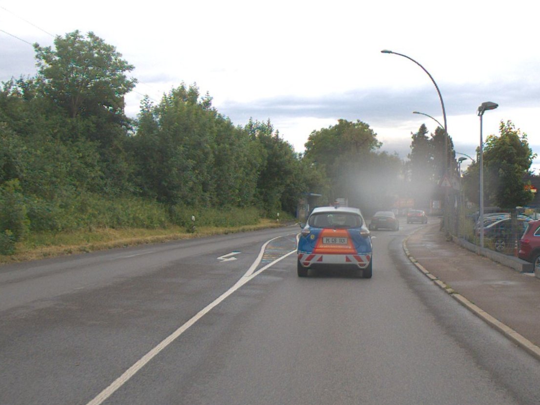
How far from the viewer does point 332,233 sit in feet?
55.5

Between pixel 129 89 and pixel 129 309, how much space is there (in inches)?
1088

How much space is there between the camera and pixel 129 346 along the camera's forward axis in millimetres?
8364

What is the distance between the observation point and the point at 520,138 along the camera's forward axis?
34860 millimetres

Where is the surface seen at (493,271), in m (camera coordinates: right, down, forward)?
(5.26, 1.56, 18.20)

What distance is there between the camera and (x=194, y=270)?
18.3m

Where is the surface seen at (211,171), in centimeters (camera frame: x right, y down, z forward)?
(-390, -195, 5323)

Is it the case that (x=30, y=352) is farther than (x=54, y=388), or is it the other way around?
(x=30, y=352)

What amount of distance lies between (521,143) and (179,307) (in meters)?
26.1

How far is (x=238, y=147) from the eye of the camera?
6124 cm

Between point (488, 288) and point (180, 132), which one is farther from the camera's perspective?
point (180, 132)

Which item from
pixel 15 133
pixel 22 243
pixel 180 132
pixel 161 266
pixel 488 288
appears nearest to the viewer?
pixel 488 288

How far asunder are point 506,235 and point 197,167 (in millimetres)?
21284

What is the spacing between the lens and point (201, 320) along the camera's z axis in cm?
1042

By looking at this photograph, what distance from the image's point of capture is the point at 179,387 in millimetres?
6663

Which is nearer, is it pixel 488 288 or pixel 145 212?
pixel 488 288

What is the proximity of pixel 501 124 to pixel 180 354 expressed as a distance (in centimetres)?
2947

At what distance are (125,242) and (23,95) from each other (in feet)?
26.7

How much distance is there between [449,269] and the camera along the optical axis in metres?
19.3

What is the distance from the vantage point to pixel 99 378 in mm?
6865

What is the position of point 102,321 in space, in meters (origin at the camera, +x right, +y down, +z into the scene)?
(-2.13, 1.45, 10.22)

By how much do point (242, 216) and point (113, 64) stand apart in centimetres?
2135

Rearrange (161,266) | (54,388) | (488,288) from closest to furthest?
(54,388) → (488,288) → (161,266)
